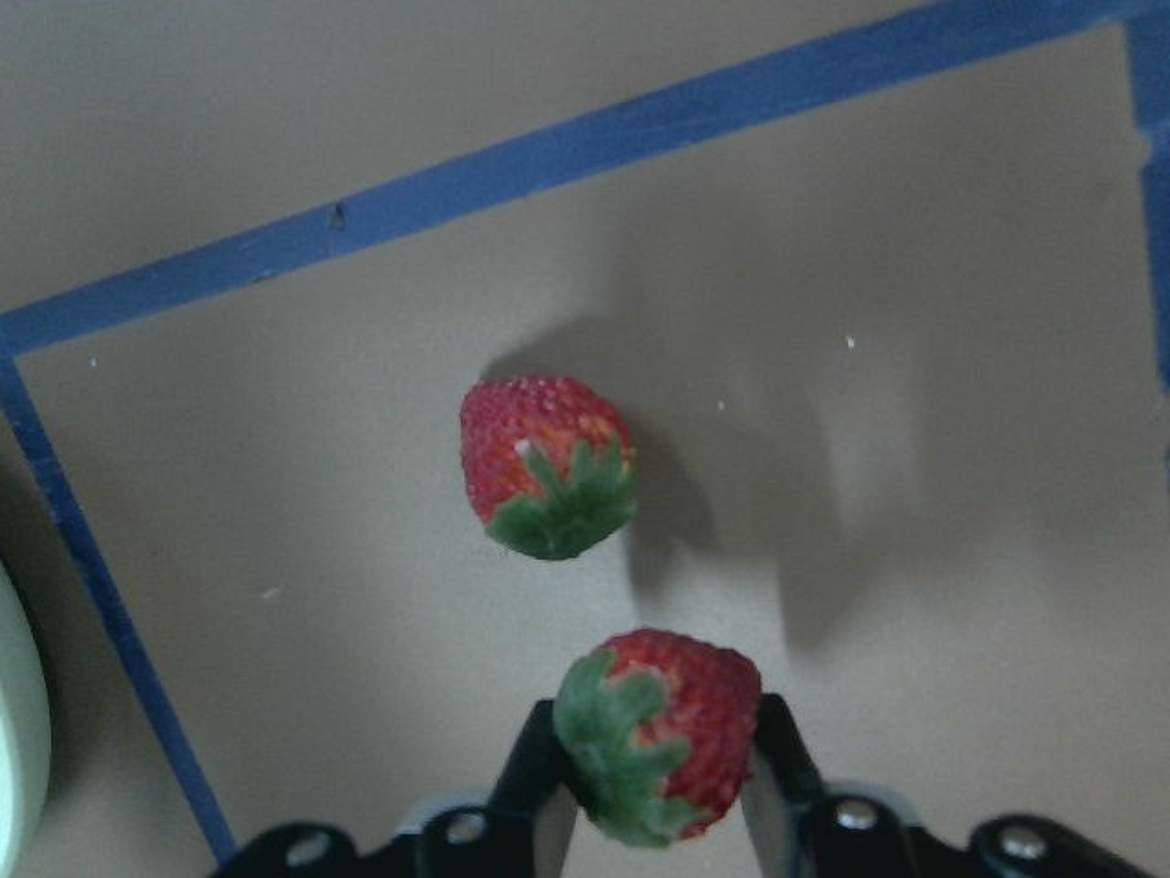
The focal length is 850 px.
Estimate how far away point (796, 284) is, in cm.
14.6
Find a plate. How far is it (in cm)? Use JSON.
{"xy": [22, 681], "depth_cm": 20.0}
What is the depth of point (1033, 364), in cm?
14.0
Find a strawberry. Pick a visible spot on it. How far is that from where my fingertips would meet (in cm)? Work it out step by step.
Where the fingertips would meet: at (651, 747), depth ≈ 16.0 cm
Strawberry: at (655, 708), depth ≈ 12.3 cm
Ahead = object depth − fingertip depth = 12.3 − 16.0 = -3.7 cm
Right of the fingertips ≈ -0.2 cm
Down from the fingertips ≈ -1.9 cm
Total distance = √(ahead² + right² + down²) = √((-3.7)² + (-0.2)² + (-1.9)²) = 4.2 cm
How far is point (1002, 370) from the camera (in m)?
0.142
